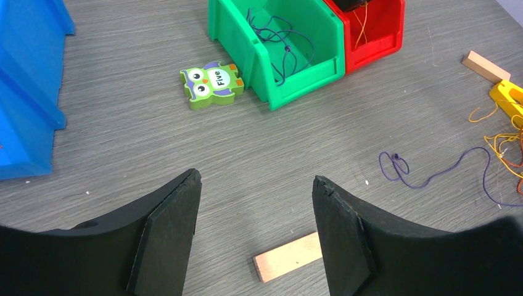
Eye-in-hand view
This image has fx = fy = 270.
For alignment with the green owl tile at 213,83, what lateral step should the arm take, in mm? No need to be exact. Return JSON. Positive means left.
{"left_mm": 54}

Still short of the green owl tile at 213,83 after the jaws advance 400 mm straight ahead? Return JSON.
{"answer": false}

Lateral offset direction of the wooden block at 284,259 relative to the TCP: left or right? Return JSON.
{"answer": "right"}

How far does the camera sit from the wooden block at 284,259, in mm? No need to be exact. Return JSON.
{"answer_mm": 256}

